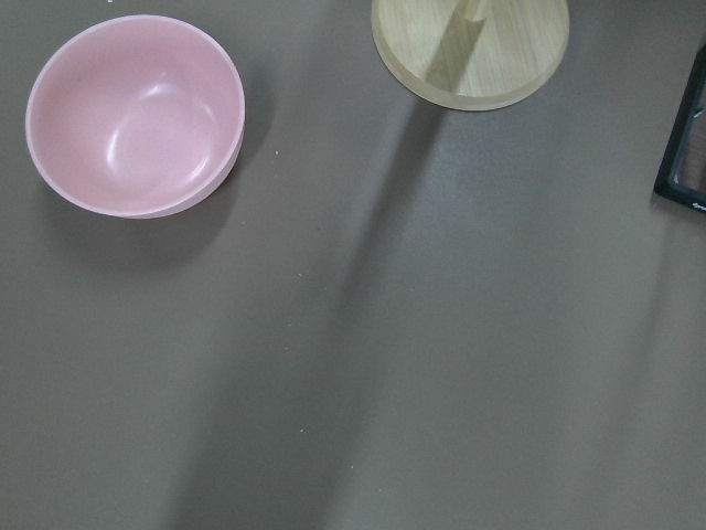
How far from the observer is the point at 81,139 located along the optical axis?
0.347 meters

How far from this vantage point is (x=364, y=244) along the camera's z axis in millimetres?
360

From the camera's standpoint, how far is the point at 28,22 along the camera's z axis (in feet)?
1.283

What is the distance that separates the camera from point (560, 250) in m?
0.362

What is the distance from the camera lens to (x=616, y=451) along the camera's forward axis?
0.335 metres

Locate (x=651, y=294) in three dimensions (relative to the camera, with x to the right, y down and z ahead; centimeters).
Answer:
(20.8, 2.2, 35.7)

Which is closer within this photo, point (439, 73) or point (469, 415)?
point (469, 415)

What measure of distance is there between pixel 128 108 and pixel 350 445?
283 millimetres

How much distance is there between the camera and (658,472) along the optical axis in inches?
13.11

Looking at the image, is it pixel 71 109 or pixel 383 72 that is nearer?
pixel 71 109

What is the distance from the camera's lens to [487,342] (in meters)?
0.348

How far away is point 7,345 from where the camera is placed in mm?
341

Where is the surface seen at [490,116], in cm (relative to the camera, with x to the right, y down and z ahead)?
(10.2, -11.0, 38.2)

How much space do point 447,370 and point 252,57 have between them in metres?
0.272

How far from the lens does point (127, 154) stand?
366 millimetres

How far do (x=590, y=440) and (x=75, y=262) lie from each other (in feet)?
1.211

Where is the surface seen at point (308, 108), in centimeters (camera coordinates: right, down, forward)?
(-3.4, -11.5, 38.1)

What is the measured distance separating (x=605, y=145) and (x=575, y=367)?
16.5 cm

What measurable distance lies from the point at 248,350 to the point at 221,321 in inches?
1.08

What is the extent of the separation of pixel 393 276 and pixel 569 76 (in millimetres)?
207

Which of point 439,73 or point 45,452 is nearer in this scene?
point 45,452
